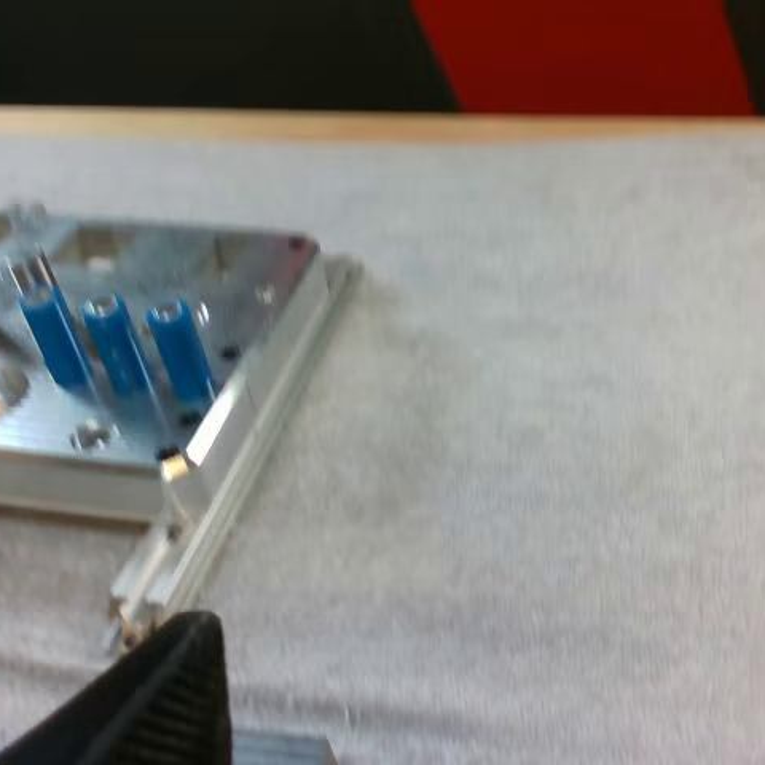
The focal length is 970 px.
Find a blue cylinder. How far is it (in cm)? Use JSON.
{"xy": [174, 330], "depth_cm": 42.6}
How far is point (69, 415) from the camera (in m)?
0.432
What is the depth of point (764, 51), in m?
0.950
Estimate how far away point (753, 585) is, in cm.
41.1
